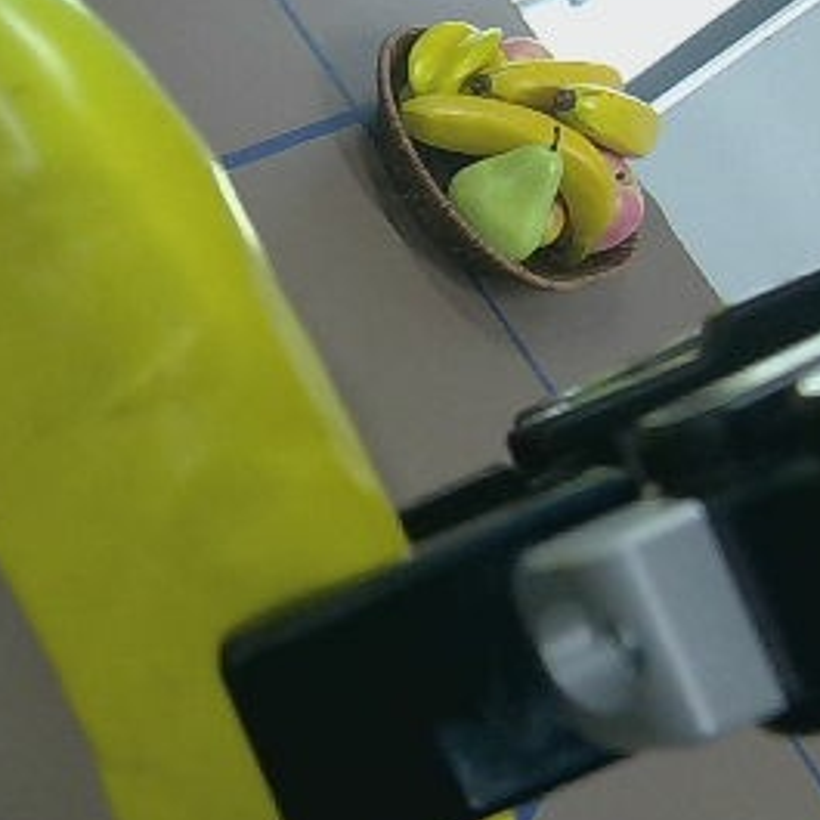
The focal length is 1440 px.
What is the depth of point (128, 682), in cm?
14.9
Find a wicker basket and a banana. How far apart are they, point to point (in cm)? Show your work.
Wicker basket: pixel (416, 168), depth ~ 98.3 cm
Banana: pixel (106, 363), depth ~ 14.6 cm
Difference across the image ~ 18.7 cm
Depth difference = 98.3 - 14.6 = 83.7 cm
Straight-line distance = sqrt(difference across the image**2 + depth difference**2) = sqrt(18.7**2 + 83.7**2) = 85.8 cm
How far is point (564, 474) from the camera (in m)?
0.155
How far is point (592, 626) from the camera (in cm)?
10.9
